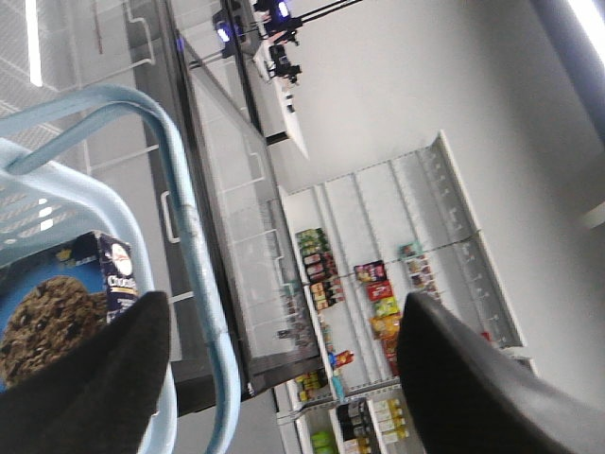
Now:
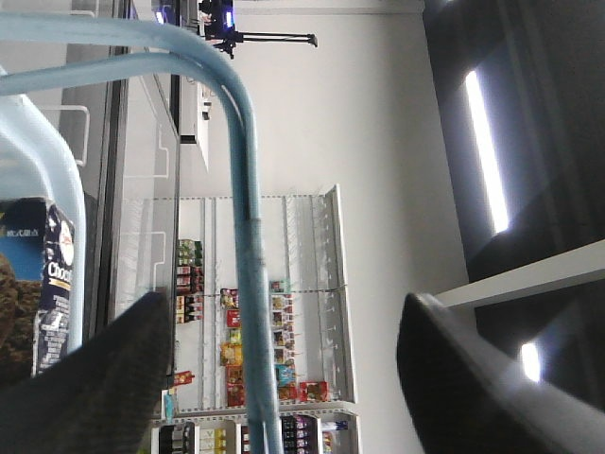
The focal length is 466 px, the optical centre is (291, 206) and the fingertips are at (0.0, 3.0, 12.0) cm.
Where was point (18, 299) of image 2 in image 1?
[94, 307]
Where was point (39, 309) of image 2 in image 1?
[108, 311]
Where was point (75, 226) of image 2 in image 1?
[131, 245]
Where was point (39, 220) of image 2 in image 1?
[94, 248]
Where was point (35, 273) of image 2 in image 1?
[100, 286]
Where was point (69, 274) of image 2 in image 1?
[130, 282]
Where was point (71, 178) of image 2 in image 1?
[121, 210]
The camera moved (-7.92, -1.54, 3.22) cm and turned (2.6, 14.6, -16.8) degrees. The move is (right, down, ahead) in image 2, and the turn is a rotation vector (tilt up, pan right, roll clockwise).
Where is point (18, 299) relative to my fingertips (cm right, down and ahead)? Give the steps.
In image 1: (94, 307)
Lens distortion: small
With the camera's turn undone = (94, 307) rotated by (-2.6, -14.6, 16.8) degrees = (-98, 256)
Disparity in x = -98 - 18 = -116 px
Pixels from centre = -98 - 291 = -389 px
Depth = (focal length × move right - pixels from centre × move ahead) / disparity = (466 × (-7.92) - (-389) × 3.22) / (-116) = (-3690.72 - (-1252.58)) / (-116) = -2438.14 / (-116) = 21.0 cm
Right of the camera ≈ -12.1 cm
Down from the camera ≈ 4.1 cm
From the fingertips = (right, down, depth) - fingertips = (-12.1, 4.1, 21.0) - (0.0, 3.0, 12.0) = (-12.1, 1.1, 9.0) cm
Is that point where the fingertips would close? no
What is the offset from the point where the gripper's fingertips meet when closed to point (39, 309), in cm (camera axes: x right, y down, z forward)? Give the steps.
In image 1: (108, 311)
Lens distortion: small
With the camera's turn undone = (108, 311) rotated by (-2.6, -14.6, 16.8) degrees = (-81, 265)
Disparity in x = -81 - 39 = -120 px
Pixels from centre = -81 - 291 = -372 px
Depth = (focal length × move right - pixels from centre × move ahead) / disparity = (466 × (-7.92) - (-372) × 3.22) / (-120) = (-3690.72 - (-1197.84)) / (-120) = -2492.88 / (-120) = 20.8 cm
Right of the camera ≈ -11.1 cm
Down from the camera ≈ 4.5 cm
From the fingertips = (right, down, depth) - fingertips = (-11.1, 4.5, 20.8) - (0.0, 3.0, 12.0) = (-11.1, 1.5, 8.8) cm
Is that point where the fingertips would close? no
